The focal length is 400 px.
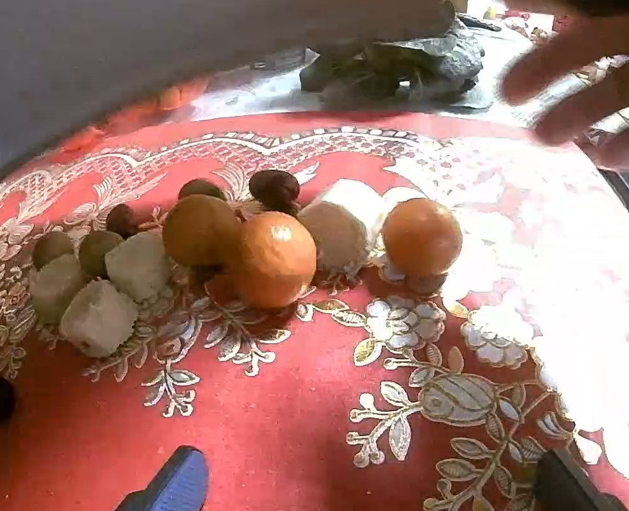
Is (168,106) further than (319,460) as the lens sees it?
Yes

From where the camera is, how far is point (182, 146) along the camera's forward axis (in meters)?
0.288

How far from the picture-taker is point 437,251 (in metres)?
0.143

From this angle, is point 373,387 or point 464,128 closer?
point 373,387

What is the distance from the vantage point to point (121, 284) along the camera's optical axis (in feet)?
0.524

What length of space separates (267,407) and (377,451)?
1.55 inches

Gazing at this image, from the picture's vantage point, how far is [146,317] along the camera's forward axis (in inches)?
6.30

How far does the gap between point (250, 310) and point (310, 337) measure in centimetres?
2.9

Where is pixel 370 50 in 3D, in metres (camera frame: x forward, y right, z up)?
(0.300, 0.040, 0.177)

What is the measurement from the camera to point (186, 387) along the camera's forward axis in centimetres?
13.1

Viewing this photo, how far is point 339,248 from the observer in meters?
0.160

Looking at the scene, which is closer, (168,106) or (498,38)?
(168,106)

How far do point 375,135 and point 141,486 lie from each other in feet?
0.799

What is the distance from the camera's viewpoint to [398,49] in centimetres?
26.7

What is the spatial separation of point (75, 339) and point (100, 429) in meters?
0.038

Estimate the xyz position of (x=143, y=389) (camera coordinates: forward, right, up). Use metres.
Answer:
(0.133, -0.066, -0.047)

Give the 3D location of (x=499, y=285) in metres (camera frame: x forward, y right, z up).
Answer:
(0.151, 0.077, -0.010)

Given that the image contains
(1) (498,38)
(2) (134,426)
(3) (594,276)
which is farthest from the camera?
(1) (498,38)

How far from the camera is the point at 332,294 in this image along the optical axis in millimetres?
156

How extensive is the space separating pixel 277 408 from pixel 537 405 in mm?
89

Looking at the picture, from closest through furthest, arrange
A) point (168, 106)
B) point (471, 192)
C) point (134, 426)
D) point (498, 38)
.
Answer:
point (134, 426) → point (471, 192) → point (168, 106) → point (498, 38)

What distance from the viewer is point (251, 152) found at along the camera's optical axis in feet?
0.857

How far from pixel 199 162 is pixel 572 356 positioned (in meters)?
0.248
